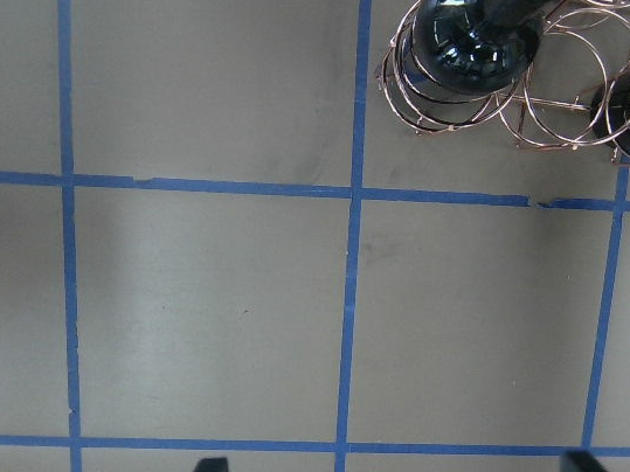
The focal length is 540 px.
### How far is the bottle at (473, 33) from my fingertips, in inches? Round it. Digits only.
9

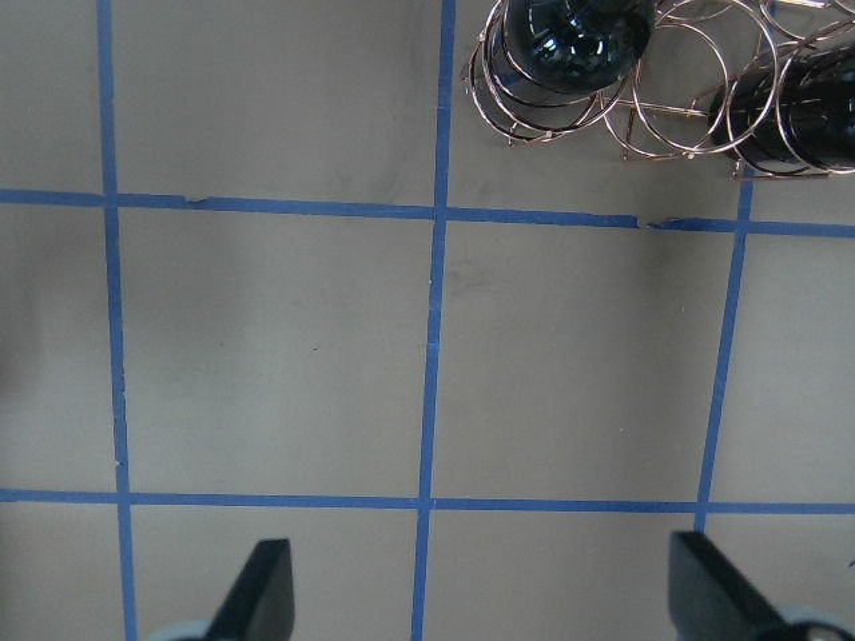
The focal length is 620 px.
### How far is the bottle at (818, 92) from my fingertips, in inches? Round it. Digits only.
13

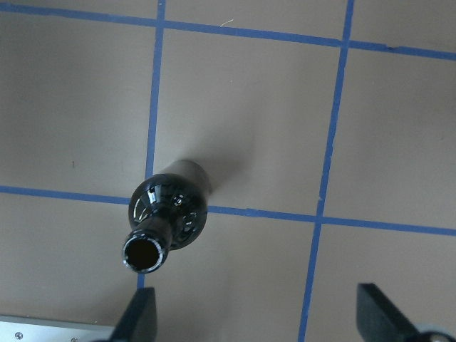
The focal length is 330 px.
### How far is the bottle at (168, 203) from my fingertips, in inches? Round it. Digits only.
6

